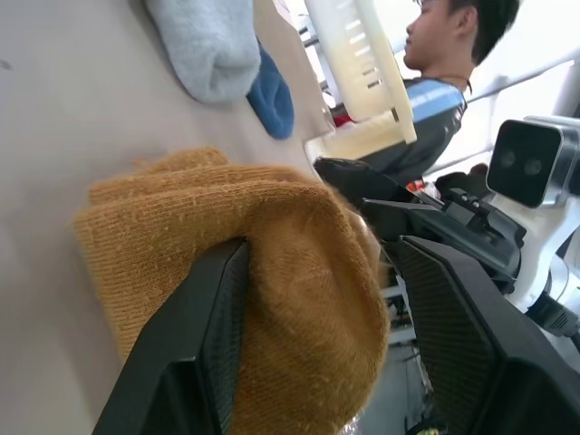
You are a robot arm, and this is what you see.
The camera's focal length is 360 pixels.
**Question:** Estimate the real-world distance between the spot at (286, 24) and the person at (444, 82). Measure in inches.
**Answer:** Roughly 19.6 inches.

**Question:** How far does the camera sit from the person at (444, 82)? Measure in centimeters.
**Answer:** Roughly 85.4 centimeters.

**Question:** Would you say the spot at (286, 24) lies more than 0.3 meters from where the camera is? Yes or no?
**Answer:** Yes.

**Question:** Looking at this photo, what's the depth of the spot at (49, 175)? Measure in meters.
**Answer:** Roughly 0.094 meters.

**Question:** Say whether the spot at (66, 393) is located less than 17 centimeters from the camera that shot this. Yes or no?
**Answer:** Yes.

